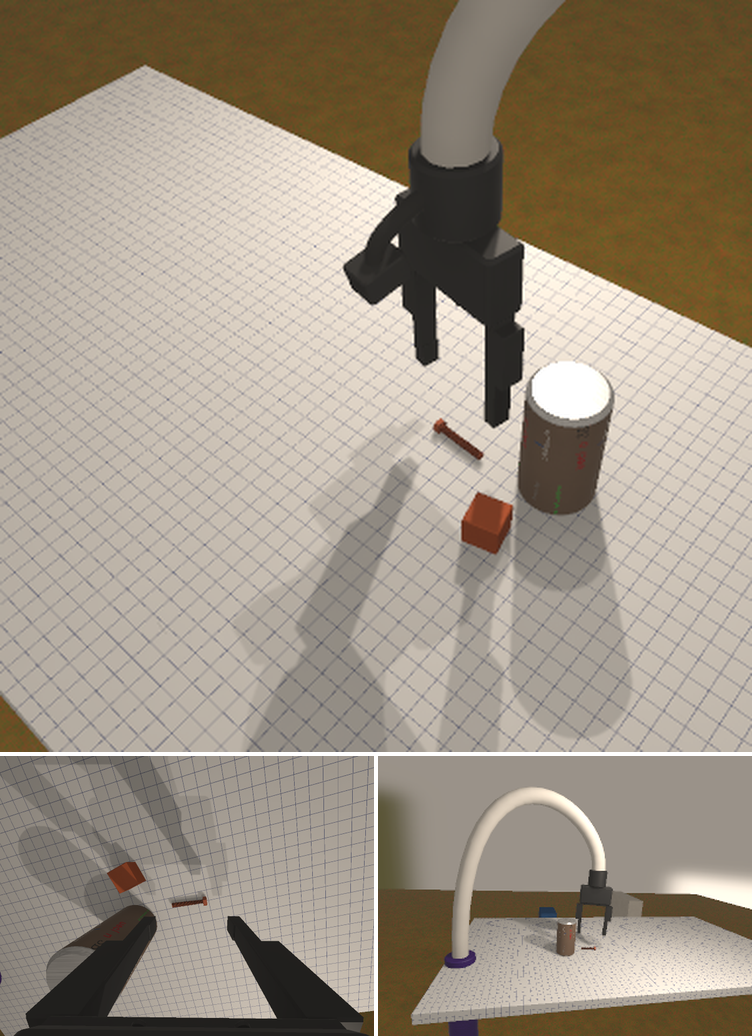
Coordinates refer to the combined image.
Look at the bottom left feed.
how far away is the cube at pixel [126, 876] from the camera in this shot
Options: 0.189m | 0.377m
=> 0.189m
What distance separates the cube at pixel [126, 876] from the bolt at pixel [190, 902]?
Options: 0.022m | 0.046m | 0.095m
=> 0.095m
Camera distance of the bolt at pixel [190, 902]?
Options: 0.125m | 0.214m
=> 0.214m
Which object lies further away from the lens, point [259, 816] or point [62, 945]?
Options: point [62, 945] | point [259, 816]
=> point [62, 945]
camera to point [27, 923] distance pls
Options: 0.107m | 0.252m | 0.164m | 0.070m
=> 0.252m
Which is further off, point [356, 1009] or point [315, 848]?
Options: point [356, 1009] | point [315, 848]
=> point [356, 1009]
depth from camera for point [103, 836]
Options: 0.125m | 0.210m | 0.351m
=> 0.210m
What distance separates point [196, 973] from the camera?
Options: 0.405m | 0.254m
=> 0.254m
